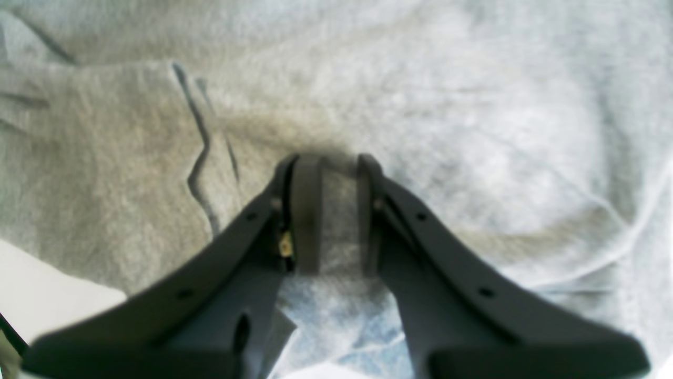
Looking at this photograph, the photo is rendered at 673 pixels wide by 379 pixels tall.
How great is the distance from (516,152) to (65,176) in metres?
0.23

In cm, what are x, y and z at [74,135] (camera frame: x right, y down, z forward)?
(-14.4, -3.0, 15.5)

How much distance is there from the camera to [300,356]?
0.13 meters

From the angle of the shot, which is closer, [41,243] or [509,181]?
[509,181]

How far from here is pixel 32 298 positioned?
17.1 cm

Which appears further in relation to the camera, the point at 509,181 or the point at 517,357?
the point at 509,181

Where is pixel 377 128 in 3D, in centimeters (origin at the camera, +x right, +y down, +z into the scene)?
(1.7, -2.7, 12.5)

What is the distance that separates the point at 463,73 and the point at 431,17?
28 mm

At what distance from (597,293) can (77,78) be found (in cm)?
26.4

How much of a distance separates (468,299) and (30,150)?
240 mm

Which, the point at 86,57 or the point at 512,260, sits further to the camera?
the point at 86,57

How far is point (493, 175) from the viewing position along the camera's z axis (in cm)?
11.6

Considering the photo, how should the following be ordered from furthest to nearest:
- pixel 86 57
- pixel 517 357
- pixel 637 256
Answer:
pixel 86 57 > pixel 637 256 > pixel 517 357

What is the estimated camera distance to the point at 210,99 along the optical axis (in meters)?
0.14

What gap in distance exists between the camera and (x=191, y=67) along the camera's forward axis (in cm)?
14.4

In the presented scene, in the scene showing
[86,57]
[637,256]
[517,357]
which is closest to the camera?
[517,357]

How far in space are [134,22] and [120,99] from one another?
0.04 meters

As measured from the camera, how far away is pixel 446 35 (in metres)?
0.12

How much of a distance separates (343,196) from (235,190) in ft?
0.18

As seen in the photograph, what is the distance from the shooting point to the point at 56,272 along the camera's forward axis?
16.6 cm

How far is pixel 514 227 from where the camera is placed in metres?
0.12

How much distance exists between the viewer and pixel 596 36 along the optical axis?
0.356ft

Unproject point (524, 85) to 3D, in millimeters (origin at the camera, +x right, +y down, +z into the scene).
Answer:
(75, -42, 114)
